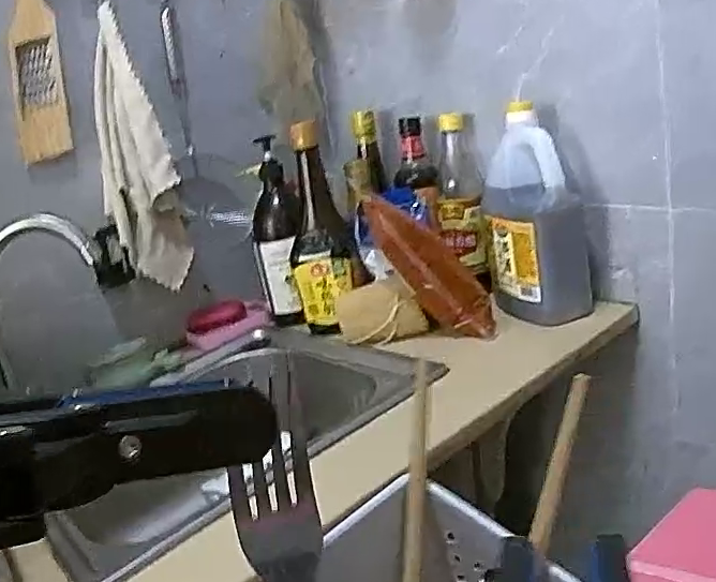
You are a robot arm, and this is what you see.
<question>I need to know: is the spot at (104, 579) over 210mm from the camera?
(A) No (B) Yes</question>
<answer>B</answer>
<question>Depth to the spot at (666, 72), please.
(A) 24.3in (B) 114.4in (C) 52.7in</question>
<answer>A</answer>
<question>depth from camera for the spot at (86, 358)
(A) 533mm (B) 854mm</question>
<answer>B</answer>
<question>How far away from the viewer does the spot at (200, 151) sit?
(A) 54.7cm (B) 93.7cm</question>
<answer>B</answer>
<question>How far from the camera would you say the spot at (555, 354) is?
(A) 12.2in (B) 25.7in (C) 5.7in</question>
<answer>B</answer>
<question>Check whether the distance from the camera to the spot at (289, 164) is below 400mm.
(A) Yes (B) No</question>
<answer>B</answer>
